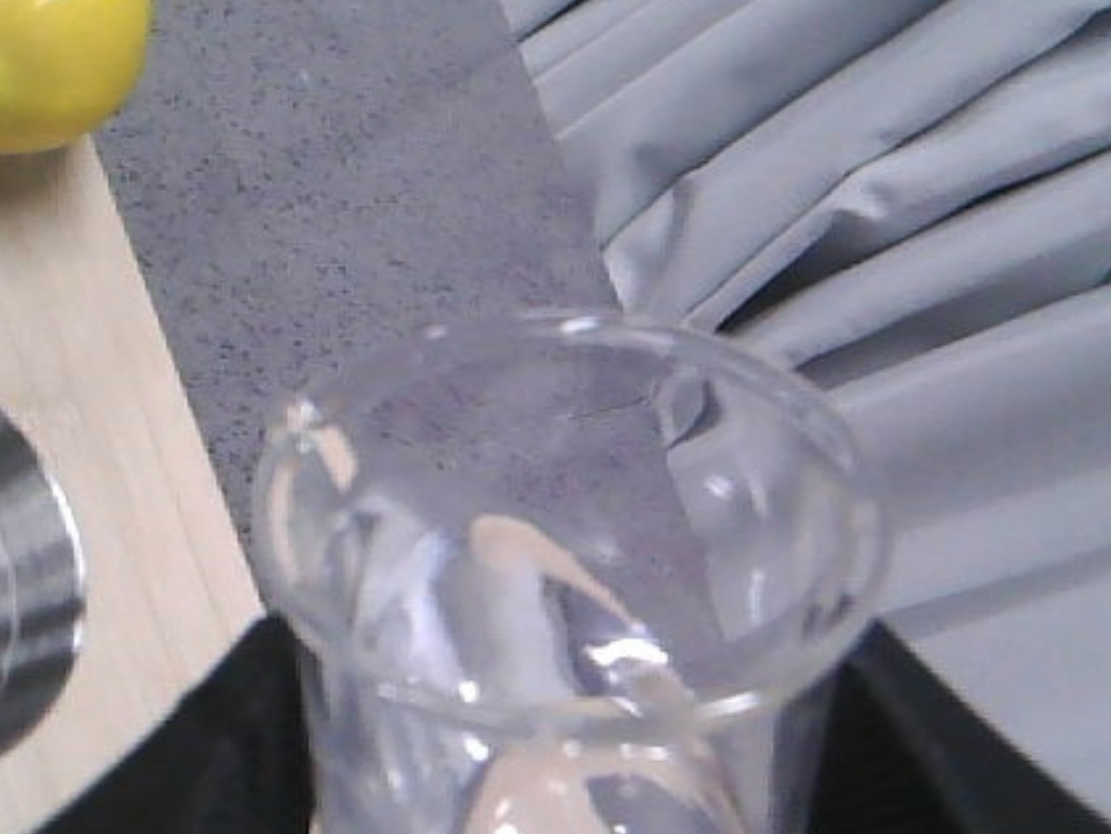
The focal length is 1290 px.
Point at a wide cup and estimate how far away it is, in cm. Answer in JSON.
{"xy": [571, 545], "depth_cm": 13.1}
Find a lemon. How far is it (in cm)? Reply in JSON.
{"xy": [1, 35], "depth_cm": 27.8}
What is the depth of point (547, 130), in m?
0.668
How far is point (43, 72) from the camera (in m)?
0.286
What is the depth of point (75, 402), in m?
0.323
